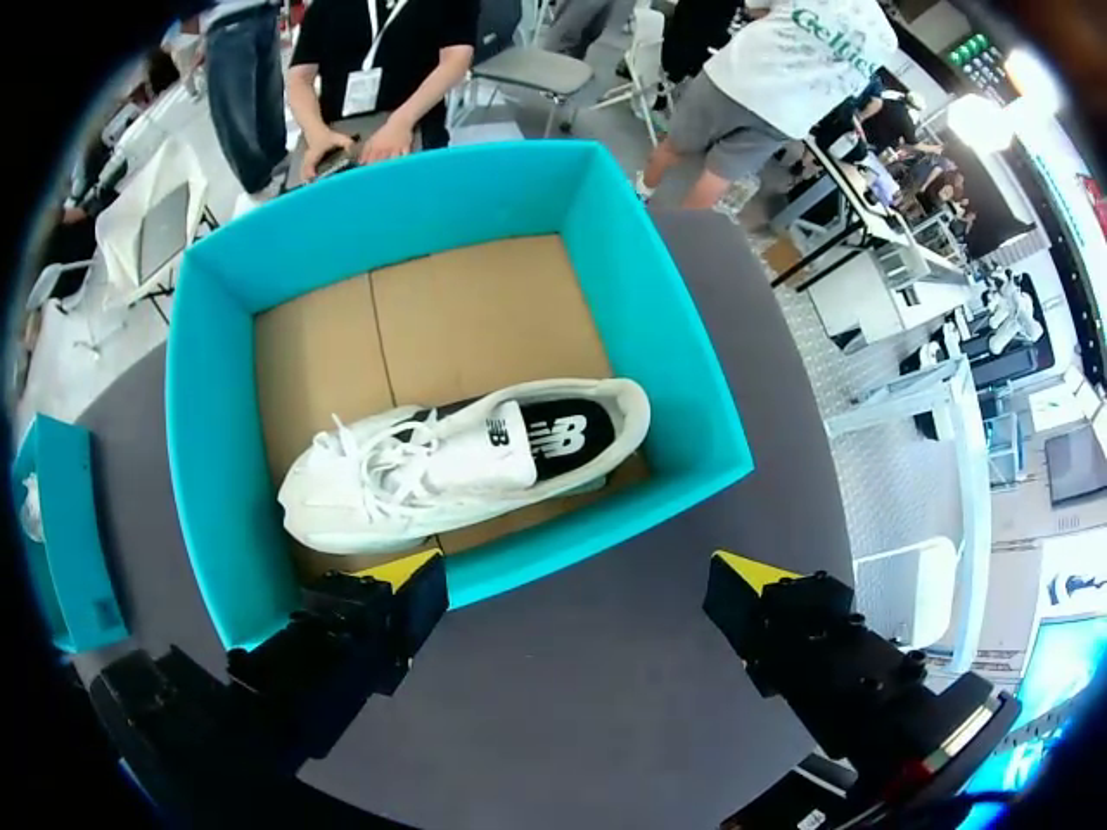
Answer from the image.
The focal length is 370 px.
In the real world, how wide is the shoe at 409,474?
Options: 0.025 m | 0.074 m | 0.043 m
Answer:
0.074 m
Where along the depth axis is the box at 398,211, counting from the camera?
Options: 0.244 m | 0.134 m
Answer:
0.244 m
Which one is farther, camera-wise: the shoe at 409,474 or the dark insole?
Options: the dark insole | the shoe
Answer:
the dark insole
